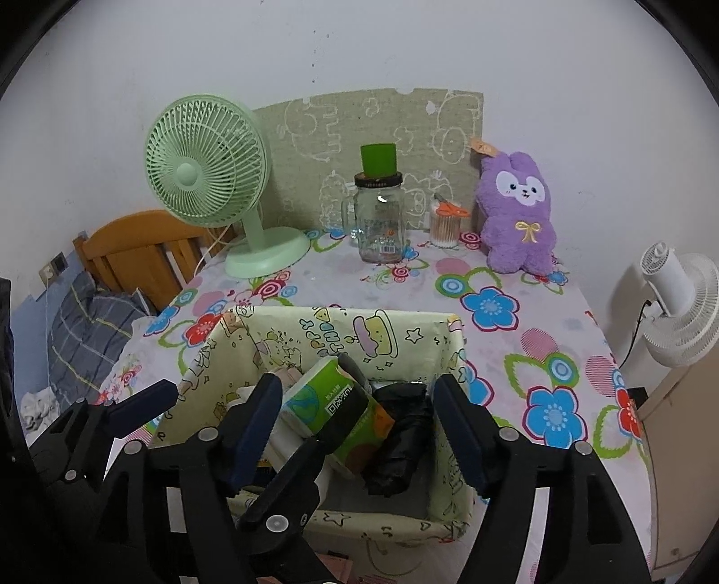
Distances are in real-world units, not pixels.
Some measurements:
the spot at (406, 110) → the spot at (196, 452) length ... 53 cm
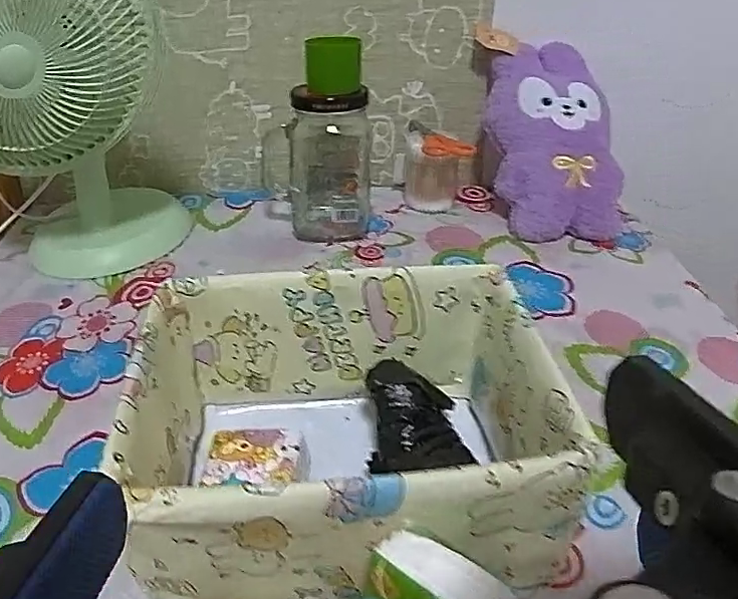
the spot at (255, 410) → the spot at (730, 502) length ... 33 cm
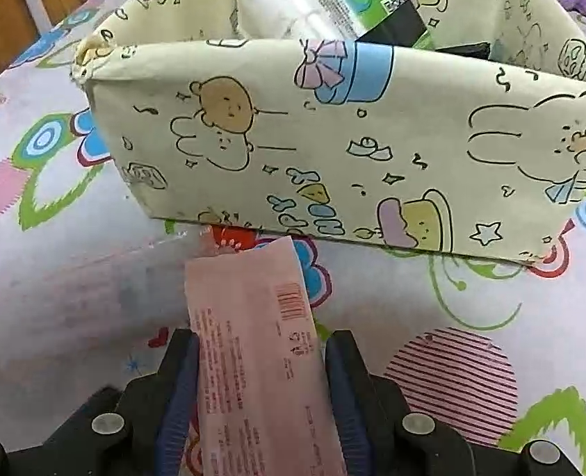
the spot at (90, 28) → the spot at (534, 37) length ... 42 cm
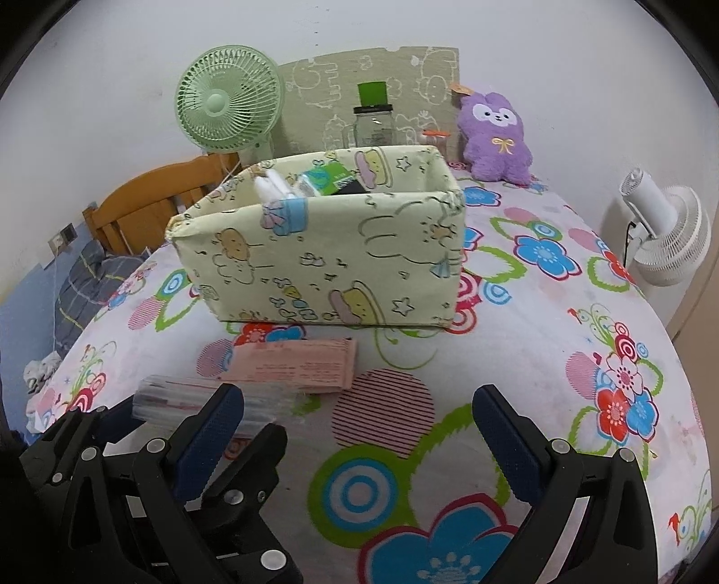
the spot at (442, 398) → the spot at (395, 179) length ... 21 cm
